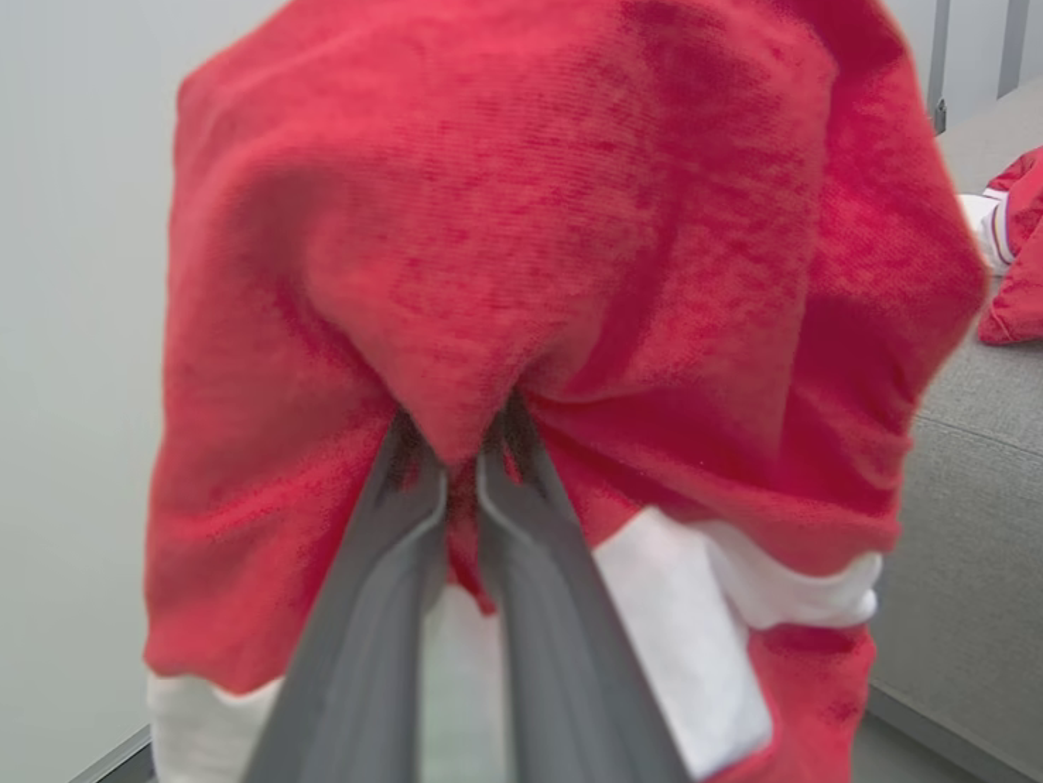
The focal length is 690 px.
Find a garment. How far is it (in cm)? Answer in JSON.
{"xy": [563, 181], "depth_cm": 7.9}
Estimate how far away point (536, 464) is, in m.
0.09
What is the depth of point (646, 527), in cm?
9.8
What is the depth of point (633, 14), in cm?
7.6
